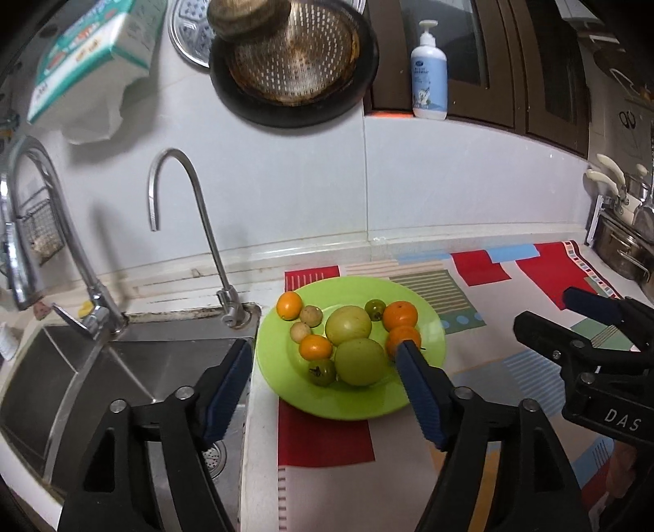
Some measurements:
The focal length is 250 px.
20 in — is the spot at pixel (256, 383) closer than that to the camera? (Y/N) Y
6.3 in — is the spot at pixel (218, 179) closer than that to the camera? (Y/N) N
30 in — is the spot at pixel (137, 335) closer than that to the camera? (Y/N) Y
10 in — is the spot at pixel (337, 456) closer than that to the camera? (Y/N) Y
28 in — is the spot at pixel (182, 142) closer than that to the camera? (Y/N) Y
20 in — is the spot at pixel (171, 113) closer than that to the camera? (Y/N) Y
